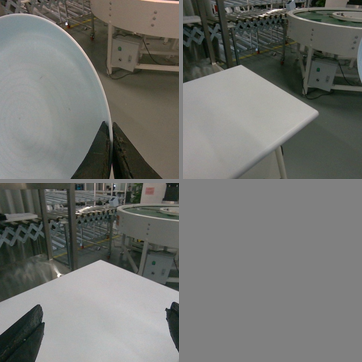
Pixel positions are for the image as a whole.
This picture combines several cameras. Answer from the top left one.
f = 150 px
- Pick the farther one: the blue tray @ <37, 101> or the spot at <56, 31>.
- I'd go with the blue tray @ <37, 101>.
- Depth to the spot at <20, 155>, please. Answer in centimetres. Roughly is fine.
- I'd say 14 centimetres.
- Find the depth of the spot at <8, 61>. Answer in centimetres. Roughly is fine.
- About 14 centimetres.
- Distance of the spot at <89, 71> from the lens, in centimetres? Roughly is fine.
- The camera is 10 centimetres from the spot at <89, 71>.
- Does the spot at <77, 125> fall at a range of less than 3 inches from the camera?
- no
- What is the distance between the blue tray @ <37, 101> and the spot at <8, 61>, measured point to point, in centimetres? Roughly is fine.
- Estimated: 5 centimetres.
